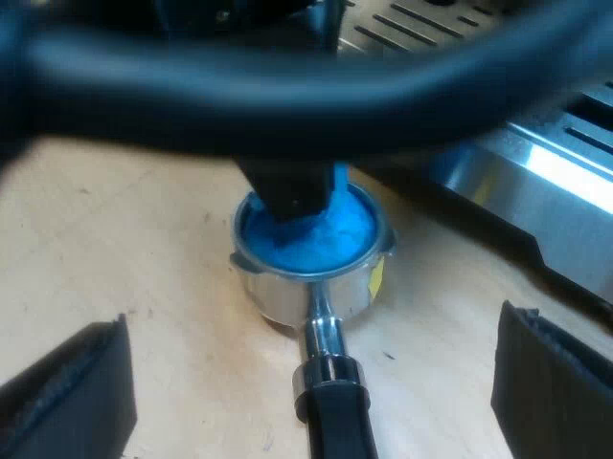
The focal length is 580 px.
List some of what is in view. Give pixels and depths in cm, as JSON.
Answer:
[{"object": "handle", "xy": [335, 421], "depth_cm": 19.3}]

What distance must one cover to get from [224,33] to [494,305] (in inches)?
7.00

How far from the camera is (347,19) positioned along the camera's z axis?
0.989ft

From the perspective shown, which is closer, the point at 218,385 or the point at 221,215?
the point at 218,385

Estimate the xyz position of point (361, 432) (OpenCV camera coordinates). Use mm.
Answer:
(15, 63, 191)

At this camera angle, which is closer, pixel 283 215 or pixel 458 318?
pixel 283 215

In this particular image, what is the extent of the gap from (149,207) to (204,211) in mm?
26

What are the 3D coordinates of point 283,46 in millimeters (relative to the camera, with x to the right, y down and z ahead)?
(-8, -46, 139)

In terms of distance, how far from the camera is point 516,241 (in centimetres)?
26.9

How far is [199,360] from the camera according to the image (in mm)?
231

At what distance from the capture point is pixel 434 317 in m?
0.253

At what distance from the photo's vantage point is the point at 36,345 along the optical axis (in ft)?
0.752

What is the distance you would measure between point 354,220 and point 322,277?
0.087 feet

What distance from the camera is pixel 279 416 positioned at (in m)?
0.218

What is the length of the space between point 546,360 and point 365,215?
0.461 ft

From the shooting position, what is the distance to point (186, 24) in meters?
0.116

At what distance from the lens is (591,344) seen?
25.1cm

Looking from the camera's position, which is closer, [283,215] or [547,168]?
[283,215]
